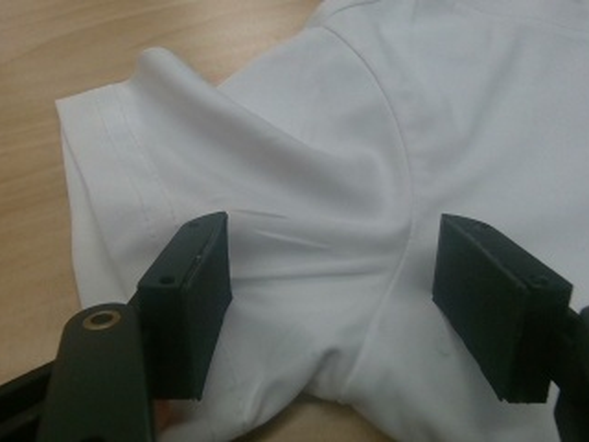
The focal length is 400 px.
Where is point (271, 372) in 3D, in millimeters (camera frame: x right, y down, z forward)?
(-5, 31, 83)

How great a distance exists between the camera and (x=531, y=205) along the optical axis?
4.11 inches

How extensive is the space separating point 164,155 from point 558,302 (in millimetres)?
103

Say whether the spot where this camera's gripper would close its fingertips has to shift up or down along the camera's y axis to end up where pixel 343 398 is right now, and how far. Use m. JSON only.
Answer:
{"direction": "down", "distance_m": 0.029}

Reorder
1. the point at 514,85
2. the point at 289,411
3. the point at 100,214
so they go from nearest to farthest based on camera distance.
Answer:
the point at 289,411 < the point at 100,214 < the point at 514,85

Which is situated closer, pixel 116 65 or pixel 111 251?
pixel 111 251

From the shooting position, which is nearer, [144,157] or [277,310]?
[277,310]

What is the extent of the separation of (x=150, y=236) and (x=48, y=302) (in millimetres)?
35

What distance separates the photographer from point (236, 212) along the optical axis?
101 mm

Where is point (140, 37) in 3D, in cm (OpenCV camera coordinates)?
(-6.3, -7.5, 16.3)

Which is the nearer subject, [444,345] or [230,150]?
[444,345]

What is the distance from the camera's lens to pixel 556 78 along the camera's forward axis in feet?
0.474

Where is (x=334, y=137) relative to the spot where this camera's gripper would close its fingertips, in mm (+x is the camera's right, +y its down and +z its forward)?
(1, -33, 9)

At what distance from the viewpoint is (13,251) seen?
0.114 metres

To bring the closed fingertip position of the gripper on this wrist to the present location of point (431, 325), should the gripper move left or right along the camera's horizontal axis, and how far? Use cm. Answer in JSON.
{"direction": "right", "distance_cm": 2.0}

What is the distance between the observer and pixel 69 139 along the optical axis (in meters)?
0.131

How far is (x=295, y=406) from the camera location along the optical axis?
82mm

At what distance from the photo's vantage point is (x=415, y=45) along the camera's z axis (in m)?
0.155

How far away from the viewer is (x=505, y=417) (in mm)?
79

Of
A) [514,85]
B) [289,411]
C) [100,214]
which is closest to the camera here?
[289,411]

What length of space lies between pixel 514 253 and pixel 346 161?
0.172 feet

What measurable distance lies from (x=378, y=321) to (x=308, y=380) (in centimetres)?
2.0

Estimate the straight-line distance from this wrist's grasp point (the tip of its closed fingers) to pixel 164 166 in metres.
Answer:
0.053

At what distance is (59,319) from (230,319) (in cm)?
4.9

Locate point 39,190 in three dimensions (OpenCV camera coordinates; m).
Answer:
(-0.079, -0.009, 0.125)

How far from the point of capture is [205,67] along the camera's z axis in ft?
0.504

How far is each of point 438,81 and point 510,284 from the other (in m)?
0.095
